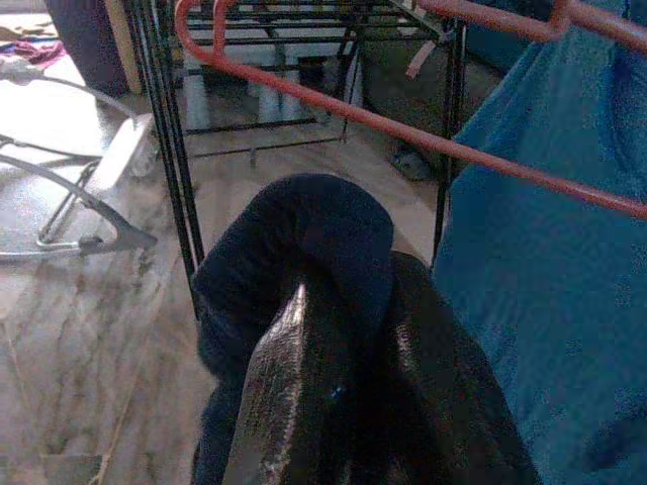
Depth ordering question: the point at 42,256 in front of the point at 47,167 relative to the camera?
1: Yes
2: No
1
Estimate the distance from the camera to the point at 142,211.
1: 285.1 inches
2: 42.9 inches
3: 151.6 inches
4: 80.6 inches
2
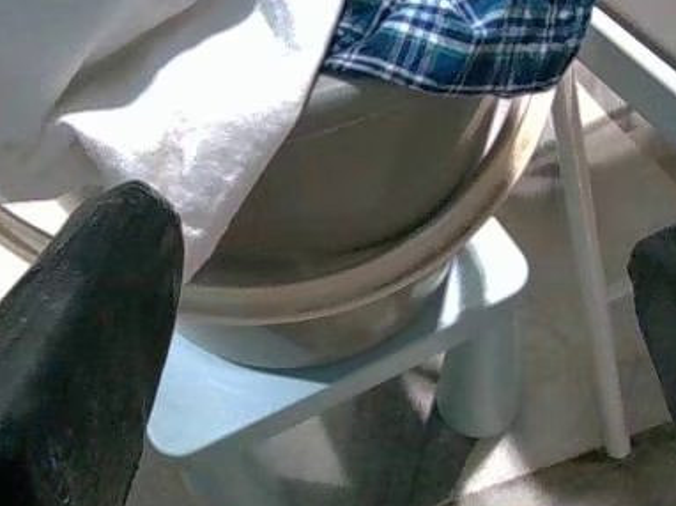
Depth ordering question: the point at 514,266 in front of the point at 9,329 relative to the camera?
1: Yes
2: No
2
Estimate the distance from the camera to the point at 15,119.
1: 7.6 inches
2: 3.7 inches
1
